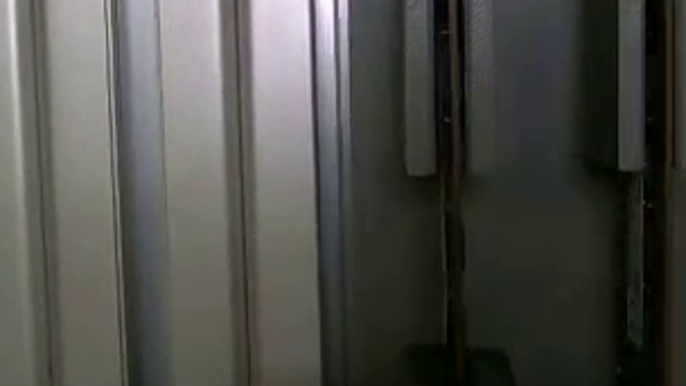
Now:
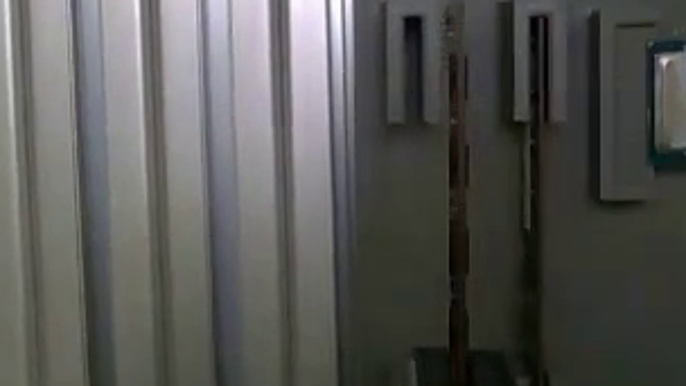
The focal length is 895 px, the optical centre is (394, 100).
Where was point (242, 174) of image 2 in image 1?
[174, 242]
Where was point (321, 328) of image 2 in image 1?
out of view
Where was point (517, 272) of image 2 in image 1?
out of view
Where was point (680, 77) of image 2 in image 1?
out of view
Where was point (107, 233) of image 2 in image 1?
out of view
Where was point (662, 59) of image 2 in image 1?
out of view
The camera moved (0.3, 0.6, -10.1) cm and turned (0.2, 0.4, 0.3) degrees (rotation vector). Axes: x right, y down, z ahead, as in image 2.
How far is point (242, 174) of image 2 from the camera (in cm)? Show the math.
Same point in image 1: (174, 242)
Lens distortion: small
Corrected for the turn = (174, 242) rotated by (-0.2, -0.4, -0.3) degrees = (168, 247)
Parallax in x = 168 - 242 = -74 px
Pixels from centre = 168 - 394 = -226 px
Depth = (focal length * move right - pixels from centre * move ahead) / parallax = (895 * 0.3 - (-226) * (-10.1)) / (-74) = (268.5 - 2282.6) / (-74) = -2014.1 / (-74) = 27.2 cm
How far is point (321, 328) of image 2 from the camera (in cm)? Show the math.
Same point in image 1: out of view, so can't triangulate
Estimated depth: about 28.0 cm
